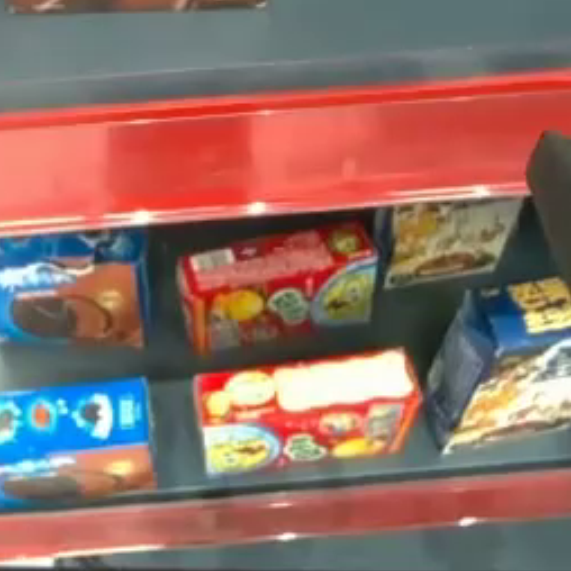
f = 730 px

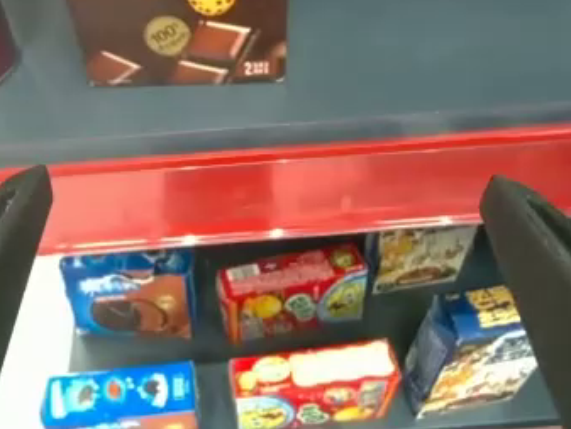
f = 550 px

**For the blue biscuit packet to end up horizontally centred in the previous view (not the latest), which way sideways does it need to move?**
Right

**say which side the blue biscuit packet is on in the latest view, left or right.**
Left

